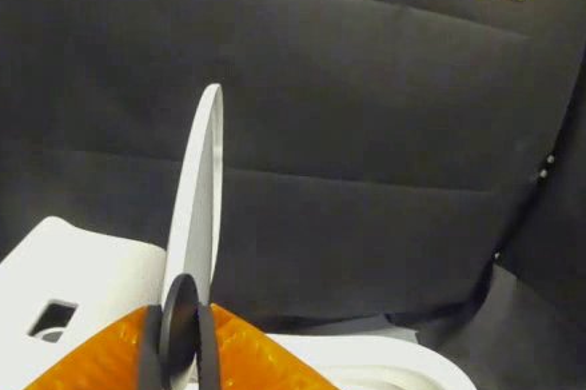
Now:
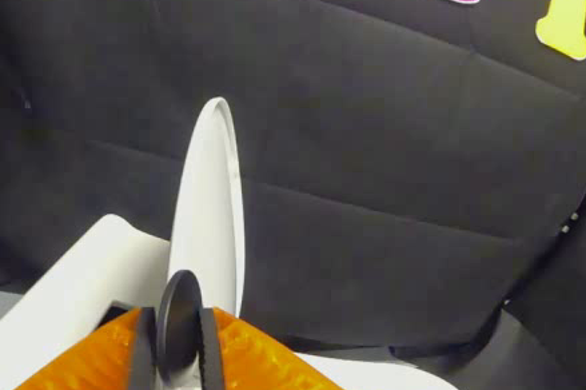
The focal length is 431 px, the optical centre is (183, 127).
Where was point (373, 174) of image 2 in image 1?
[322, 143]
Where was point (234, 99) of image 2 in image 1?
[166, 88]
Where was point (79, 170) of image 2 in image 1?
[33, 178]
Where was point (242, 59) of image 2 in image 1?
[166, 48]
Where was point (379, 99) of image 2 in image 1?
[313, 68]
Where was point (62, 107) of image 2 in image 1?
[7, 119]
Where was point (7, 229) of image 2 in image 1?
out of view
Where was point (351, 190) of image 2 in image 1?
[303, 162]
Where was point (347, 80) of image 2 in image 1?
[276, 54]
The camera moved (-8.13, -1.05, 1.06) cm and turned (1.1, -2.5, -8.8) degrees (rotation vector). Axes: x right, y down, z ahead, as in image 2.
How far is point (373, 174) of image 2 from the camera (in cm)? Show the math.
Match in image 1: (322, 143)
Lens distortion: too large to triangulate
Depth by eye: about 81.3 cm
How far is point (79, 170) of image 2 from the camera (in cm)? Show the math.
Match in image 1: (33, 178)
Lens distortion: too large to triangulate
Depth by eye: about 92.4 cm
